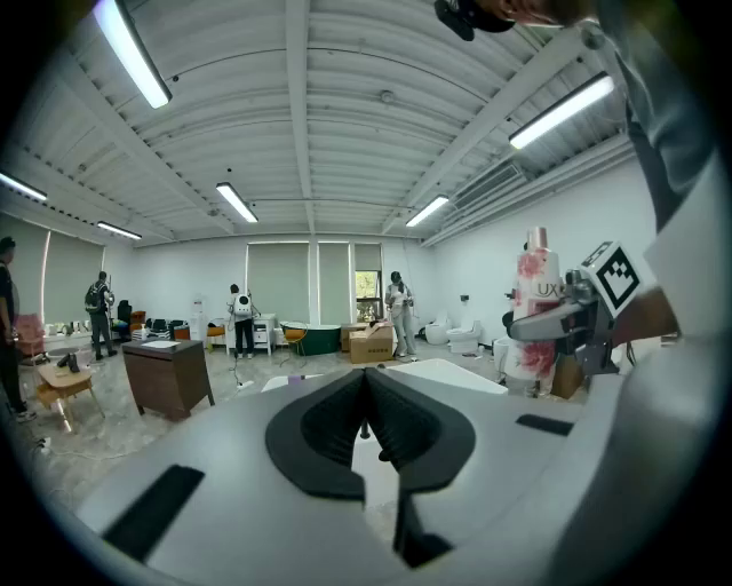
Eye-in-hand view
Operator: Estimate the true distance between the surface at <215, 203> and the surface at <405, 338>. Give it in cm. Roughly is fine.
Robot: 395 cm.
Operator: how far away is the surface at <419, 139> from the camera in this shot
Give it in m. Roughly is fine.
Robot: 1.46 m.
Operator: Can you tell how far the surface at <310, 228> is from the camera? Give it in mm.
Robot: 3437 mm.
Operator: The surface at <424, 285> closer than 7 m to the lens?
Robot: Yes.
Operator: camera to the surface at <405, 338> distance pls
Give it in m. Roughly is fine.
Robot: 2.93 m.
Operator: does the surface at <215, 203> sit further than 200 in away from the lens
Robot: No.
